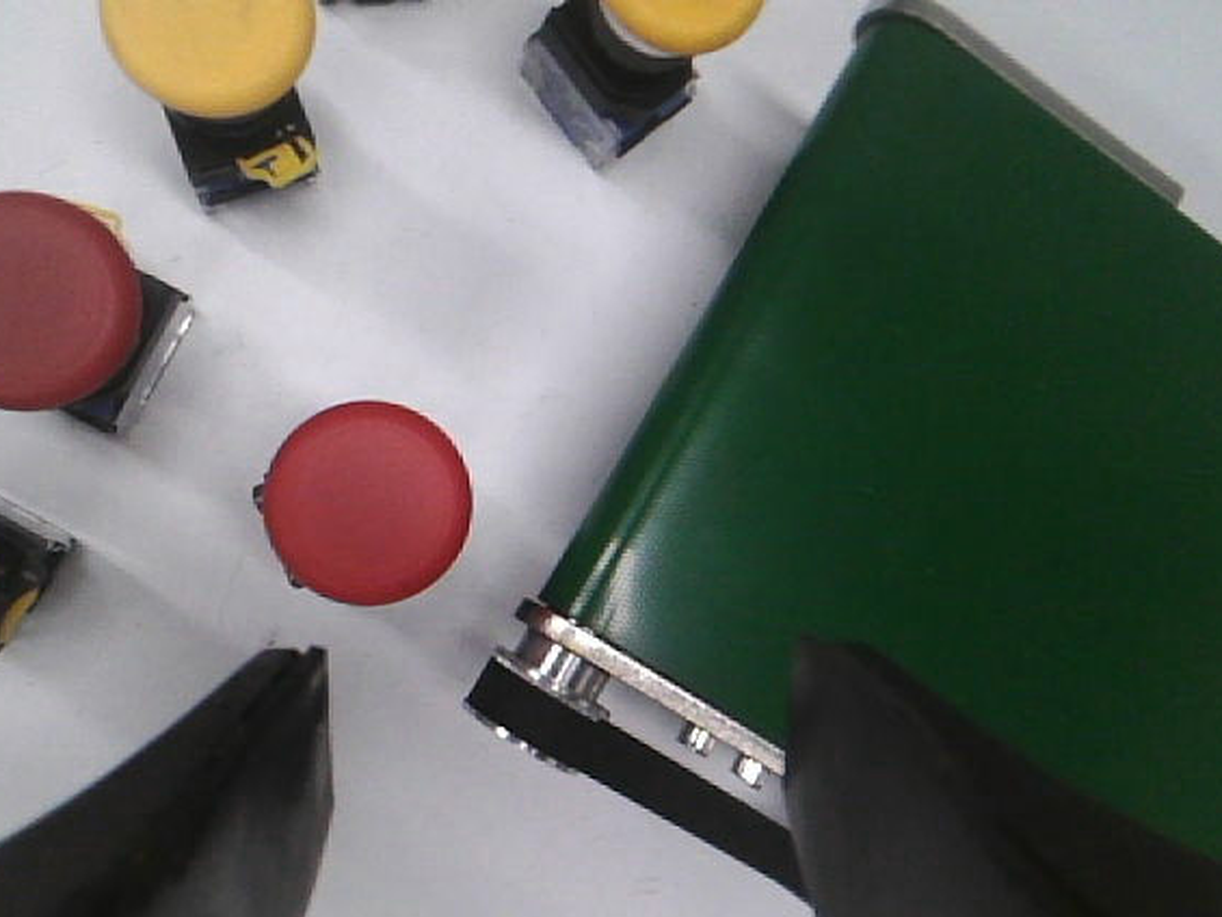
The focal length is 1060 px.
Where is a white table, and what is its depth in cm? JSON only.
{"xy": [492, 238], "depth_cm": 28.0}
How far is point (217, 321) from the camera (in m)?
0.265
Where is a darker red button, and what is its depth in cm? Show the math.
Location: (22, 297)
Edge pixels: (21, 191), (21, 409)
Apparent size = 409 - 191 = 218 px
Physical size ≈ 3.8 cm
Depth = focal length · physical size / apparent size = 1060 · 3.8 / 218 = 18.5 cm
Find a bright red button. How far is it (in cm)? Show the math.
Location: (368, 498)
Edge pixels: (274, 551), (461, 457)
Apparent size = √((461 - 274)² + (551 - 457)²) = 209 px
Physical size ≈ 3.8 cm
Depth = focal length · physical size / apparent size = 1060 · 3.8 / 209 = 19.3 cm
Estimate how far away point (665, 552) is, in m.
0.214
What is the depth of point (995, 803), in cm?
8.2
